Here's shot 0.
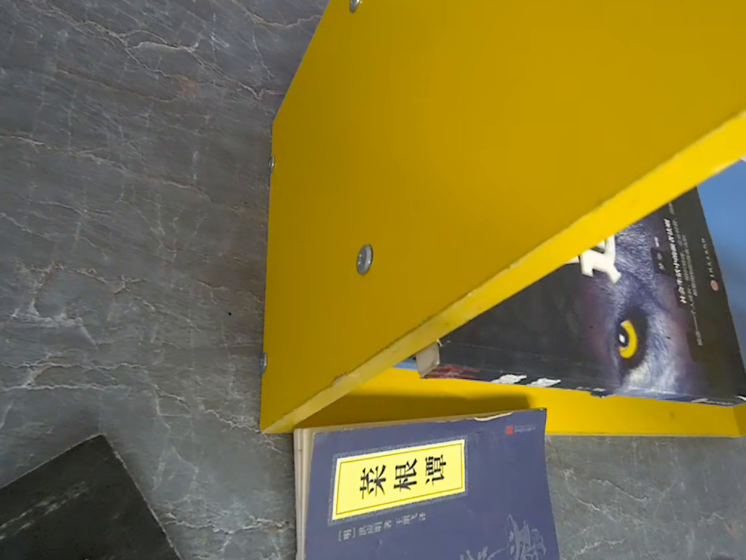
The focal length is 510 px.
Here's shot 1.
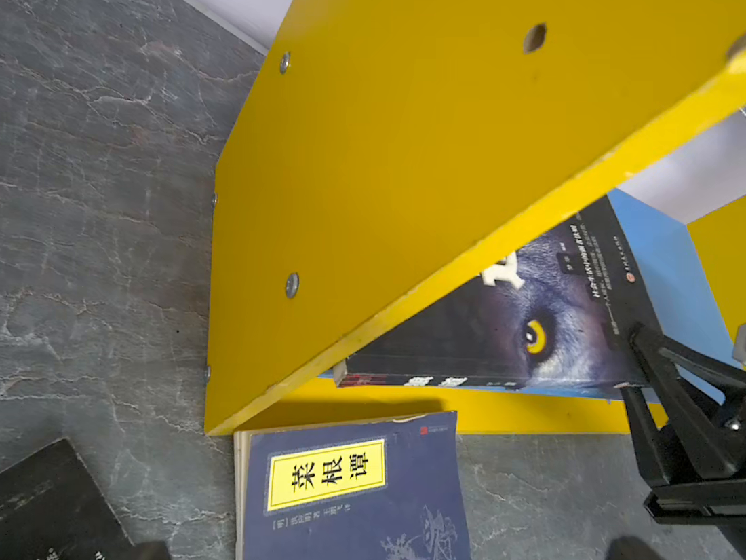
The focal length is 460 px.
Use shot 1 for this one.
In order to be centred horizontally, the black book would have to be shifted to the right.
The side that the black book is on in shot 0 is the right.
